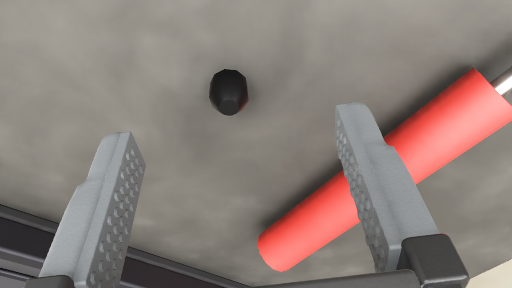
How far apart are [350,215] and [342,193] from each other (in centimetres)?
1.2

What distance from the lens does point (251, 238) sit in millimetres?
234

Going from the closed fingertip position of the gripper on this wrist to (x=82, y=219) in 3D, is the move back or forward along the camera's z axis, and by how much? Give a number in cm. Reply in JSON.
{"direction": "back", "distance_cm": 3.3}

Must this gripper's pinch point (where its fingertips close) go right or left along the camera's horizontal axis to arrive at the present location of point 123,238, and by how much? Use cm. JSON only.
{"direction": "left", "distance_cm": 3.1}

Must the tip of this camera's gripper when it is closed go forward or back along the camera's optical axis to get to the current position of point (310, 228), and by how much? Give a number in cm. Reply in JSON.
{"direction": "forward", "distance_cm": 6.1}

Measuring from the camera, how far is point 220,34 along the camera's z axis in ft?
0.47

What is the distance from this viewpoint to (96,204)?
10.2cm

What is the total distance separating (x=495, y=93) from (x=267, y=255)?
0.14 metres

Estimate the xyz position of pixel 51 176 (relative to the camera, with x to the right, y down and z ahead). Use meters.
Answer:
(-0.103, 0.016, 0.187)

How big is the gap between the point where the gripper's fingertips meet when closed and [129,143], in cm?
3.6

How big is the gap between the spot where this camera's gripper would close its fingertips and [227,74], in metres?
0.03

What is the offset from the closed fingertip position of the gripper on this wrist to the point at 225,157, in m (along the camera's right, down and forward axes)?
(-0.008, 0.010, 0.055)

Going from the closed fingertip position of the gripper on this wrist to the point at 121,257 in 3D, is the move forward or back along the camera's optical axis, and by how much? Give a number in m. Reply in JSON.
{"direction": "back", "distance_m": 0.026}

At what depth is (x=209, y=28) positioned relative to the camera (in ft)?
0.46

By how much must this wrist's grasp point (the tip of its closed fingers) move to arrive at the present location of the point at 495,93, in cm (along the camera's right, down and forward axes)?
(9.8, -1.6, 1.1)

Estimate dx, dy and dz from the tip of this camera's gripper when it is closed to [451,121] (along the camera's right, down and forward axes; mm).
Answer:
(86, -6, 20)

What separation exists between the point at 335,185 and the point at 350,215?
0.02 meters

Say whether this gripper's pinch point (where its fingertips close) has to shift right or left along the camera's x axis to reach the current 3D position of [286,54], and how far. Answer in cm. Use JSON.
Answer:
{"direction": "right", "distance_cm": 1.9}

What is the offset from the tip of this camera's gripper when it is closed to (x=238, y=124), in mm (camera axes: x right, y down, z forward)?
(-1, -6, 42)

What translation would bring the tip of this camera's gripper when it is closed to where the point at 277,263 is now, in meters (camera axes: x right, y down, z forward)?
(0.019, 0.070, 0.077)
